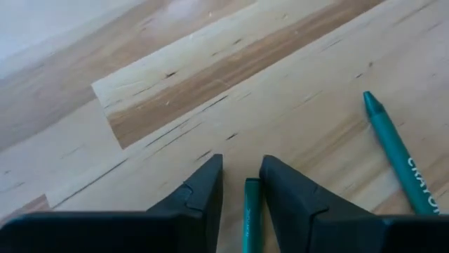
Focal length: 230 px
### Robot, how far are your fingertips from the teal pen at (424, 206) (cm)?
7.0 cm

